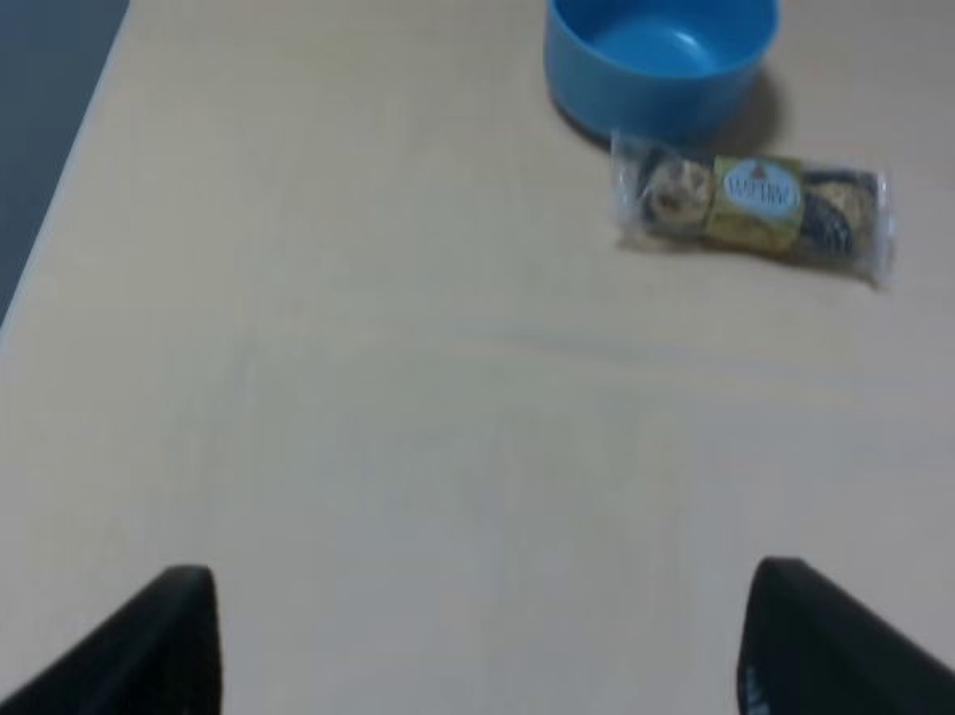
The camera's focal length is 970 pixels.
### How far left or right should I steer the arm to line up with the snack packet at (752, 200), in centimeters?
Something like 12.7cm right.

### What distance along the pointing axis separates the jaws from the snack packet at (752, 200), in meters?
0.312m forward.

